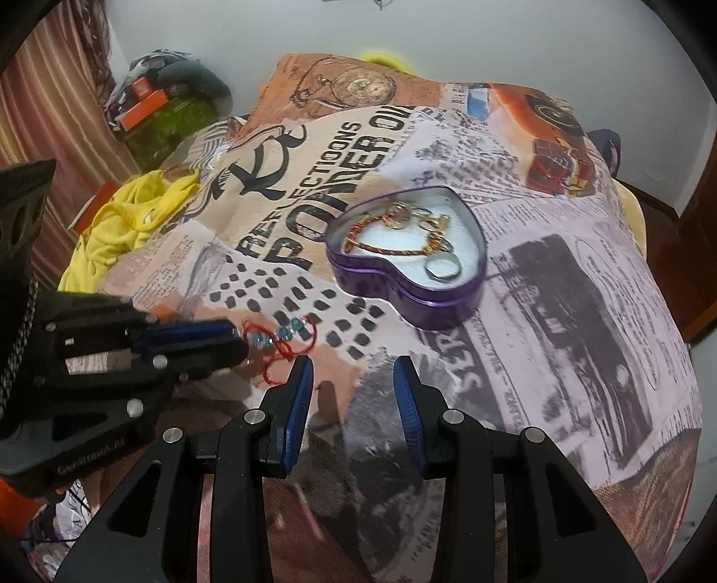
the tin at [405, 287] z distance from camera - 14.1 cm
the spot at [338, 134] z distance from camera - 27.9 cm
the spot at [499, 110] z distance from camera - 39.0 cm
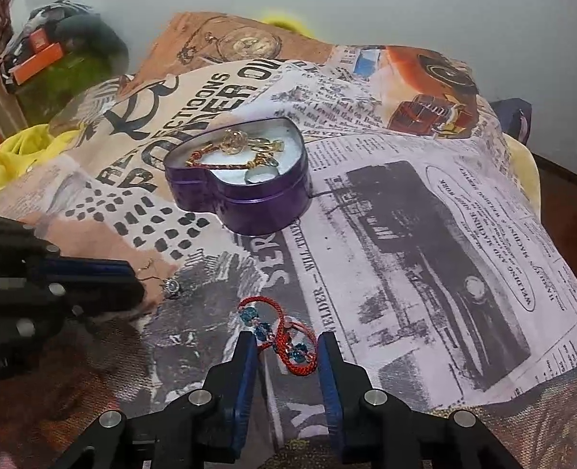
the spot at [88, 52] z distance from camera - 111.4 cm
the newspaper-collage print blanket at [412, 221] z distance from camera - 17.2 cm
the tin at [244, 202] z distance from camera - 15.8 cm
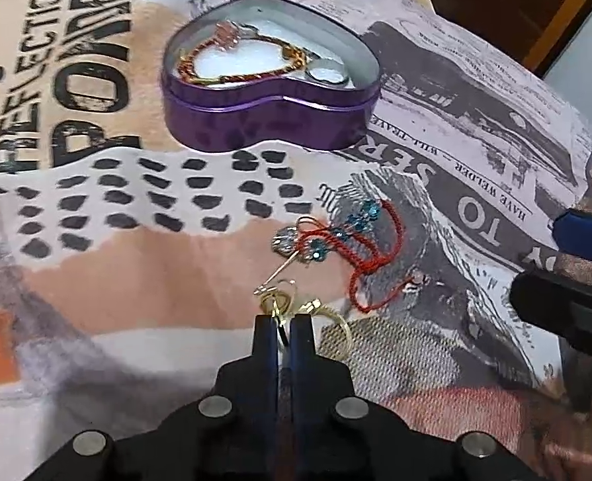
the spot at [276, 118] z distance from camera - 17.0 cm
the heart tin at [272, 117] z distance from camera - 16.9 cm
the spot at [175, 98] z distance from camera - 15.5 cm
